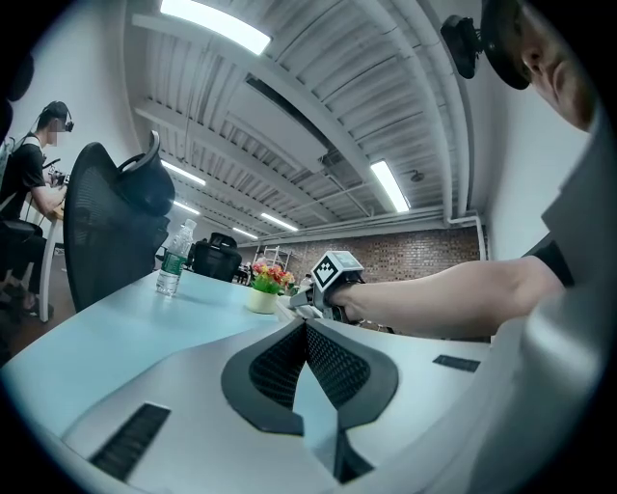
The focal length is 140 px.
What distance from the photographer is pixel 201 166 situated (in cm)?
294.5

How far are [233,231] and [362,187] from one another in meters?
4.583

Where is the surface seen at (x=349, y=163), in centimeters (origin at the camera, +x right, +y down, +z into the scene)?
(70.4, -146.3, 230.6)

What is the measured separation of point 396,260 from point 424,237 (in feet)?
2.516

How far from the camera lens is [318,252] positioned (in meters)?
4.819

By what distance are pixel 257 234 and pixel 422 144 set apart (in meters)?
5.494

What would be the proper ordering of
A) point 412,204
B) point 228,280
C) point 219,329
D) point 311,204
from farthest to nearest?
point 311,204
point 412,204
point 228,280
point 219,329

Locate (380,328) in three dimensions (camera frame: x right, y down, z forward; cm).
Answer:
(154.1, 178.2, 273.8)

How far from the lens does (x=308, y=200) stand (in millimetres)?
3576

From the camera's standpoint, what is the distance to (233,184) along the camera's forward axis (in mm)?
3645

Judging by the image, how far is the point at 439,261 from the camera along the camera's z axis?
7.396ft

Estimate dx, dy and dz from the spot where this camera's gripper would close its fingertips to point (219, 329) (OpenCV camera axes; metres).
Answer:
(-0.211, 0.134, 0.162)

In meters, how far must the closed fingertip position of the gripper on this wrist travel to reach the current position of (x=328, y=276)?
0.175

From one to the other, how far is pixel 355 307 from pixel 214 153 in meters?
3.749

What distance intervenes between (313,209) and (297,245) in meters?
2.247

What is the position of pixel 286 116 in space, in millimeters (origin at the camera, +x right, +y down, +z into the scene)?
(-268, -1553, 1378)

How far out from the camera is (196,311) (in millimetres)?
309

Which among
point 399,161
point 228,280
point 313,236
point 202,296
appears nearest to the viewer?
point 202,296

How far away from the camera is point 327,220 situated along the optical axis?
13.693ft

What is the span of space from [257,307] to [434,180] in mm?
3265

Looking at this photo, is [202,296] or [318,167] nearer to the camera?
[202,296]

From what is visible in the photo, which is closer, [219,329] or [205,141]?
[219,329]

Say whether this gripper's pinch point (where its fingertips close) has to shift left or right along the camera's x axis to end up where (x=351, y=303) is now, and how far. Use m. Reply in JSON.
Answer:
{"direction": "right", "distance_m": 0.073}

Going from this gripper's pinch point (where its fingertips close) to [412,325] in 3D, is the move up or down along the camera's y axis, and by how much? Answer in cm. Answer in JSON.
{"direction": "down", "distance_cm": 6.7}

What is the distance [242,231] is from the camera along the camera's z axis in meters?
5.153

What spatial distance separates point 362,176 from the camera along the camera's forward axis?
2.103m

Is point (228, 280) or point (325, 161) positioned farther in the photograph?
point (325, 161)
